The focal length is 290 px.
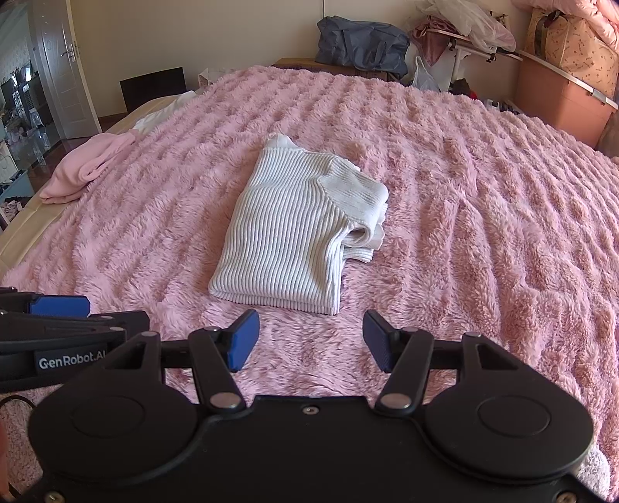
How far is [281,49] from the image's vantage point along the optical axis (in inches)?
61.16

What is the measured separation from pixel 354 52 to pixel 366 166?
4.154ft

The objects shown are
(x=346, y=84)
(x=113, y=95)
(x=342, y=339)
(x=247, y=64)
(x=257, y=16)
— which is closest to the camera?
(x=342, y=339)

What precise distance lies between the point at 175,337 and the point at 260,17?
1980 millimetres

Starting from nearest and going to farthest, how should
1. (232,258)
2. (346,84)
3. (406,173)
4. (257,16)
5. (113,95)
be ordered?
(232,258) → (406,173) → (346,84) → (257,16) → (113,95)

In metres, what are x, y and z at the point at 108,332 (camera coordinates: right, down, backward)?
(-0.091, 0.037, -0.103)

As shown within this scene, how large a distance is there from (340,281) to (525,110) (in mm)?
1680

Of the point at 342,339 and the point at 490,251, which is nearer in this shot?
the point at 342,339

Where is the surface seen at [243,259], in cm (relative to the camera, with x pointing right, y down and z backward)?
(-8.2, 1.0, -34.1)

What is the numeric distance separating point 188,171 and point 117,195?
0.520 feet

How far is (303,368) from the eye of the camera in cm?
28.0

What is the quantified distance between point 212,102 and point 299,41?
4.041 feet

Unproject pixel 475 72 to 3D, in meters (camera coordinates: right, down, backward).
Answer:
(1.003, -1.084, -1.290)

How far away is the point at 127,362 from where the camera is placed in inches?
2.68

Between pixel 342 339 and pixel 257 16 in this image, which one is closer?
pixel 342 339

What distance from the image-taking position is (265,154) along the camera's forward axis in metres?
0.488

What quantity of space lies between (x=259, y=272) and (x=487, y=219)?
0.375 metres

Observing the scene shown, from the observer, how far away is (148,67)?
1704 millimetres

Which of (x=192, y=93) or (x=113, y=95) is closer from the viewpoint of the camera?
(x=192, y=93)

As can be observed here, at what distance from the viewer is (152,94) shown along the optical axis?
5.918ft

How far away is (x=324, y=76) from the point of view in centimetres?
89.5

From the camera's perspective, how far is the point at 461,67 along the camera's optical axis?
129.0cm

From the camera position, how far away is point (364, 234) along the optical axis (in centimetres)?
35.6
